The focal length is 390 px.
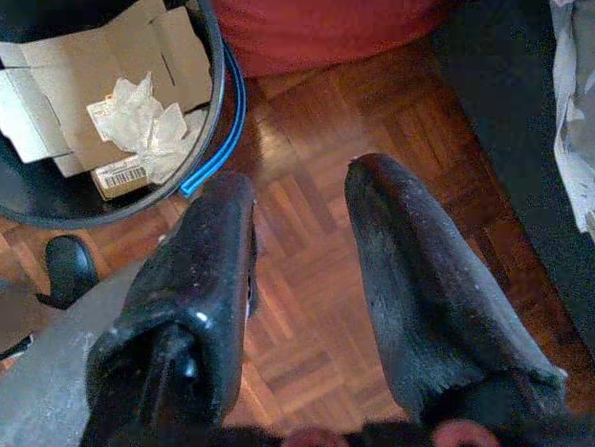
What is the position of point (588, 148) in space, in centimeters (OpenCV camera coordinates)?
(32.3, -8.3, 42.7)

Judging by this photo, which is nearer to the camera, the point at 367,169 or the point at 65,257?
the point at 367,169

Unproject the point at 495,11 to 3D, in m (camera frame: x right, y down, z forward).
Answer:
(0.246, -0.262, 0.474)

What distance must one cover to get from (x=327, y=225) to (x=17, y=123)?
453mm

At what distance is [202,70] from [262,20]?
9.6cm

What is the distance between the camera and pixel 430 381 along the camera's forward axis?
0.201 feet

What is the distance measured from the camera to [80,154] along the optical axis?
1.536 feet

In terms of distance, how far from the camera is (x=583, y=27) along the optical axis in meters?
0.39

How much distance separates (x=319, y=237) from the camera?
67.3 cm

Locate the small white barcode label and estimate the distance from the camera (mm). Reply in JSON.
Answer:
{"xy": [123, 173], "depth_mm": 452}

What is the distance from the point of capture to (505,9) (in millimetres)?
457

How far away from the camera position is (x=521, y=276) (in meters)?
0.70

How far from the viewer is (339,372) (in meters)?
0.70

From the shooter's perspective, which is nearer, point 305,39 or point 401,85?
point 305,39

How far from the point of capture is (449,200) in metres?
0.68

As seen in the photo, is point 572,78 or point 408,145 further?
point 408,145

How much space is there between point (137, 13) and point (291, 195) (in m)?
0.34

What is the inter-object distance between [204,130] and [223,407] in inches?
12.40

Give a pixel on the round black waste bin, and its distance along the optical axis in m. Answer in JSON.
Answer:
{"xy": [215, 66], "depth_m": 0.350}
